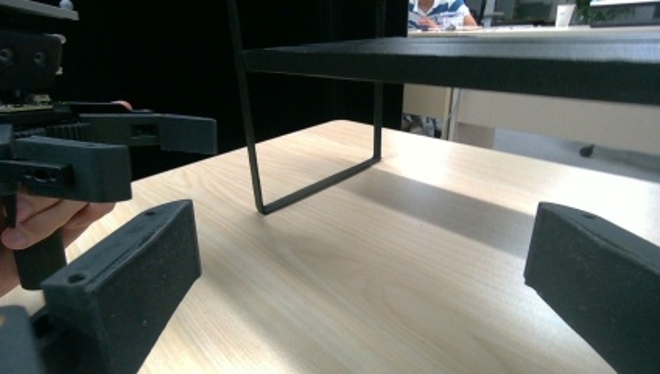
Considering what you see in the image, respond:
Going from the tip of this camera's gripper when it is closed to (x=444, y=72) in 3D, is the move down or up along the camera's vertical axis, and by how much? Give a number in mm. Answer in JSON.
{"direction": "up", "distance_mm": 68}

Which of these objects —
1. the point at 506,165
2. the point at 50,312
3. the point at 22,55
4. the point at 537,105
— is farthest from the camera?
the point at 537,105

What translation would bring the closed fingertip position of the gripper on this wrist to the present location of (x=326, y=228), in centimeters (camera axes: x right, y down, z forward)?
(-1.2, 3.6, 23.1)

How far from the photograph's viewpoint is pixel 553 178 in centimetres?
42.6

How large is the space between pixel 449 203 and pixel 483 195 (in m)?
0.048

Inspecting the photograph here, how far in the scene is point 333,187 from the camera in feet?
1.414

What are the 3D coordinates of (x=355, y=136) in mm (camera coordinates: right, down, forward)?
(48, -92, 619)

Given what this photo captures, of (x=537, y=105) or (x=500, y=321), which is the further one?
(x=537, y=105)

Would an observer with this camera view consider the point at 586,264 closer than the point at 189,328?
Yes

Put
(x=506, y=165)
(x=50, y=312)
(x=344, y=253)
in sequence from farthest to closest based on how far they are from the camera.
1. (x=506, y=165)
2. (x=344, y=253)
3. (x=50, y=312)

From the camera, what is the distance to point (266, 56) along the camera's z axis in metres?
0.285

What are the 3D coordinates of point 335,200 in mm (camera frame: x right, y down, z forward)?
(7, 16, 398)

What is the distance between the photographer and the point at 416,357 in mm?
207

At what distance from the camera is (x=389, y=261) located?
29.2 cm

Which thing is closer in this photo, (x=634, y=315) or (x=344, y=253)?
(x=634, y=315)

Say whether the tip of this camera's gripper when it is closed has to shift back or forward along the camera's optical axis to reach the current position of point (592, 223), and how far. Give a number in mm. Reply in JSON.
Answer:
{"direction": "back", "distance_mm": 36}

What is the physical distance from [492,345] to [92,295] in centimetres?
22.7

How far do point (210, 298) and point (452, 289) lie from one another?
187 millimetres

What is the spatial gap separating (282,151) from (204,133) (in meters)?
0.353

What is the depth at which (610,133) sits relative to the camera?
1347 mm

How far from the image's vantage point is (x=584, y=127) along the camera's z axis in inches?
55.09

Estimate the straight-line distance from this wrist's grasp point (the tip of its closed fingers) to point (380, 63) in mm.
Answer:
129

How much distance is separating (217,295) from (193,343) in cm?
4.5

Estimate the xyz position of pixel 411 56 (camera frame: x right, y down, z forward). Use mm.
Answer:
(47, -74, 193)

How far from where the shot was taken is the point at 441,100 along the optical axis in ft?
5.929

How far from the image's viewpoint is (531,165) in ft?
1.525

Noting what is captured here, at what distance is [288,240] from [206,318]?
0.106m
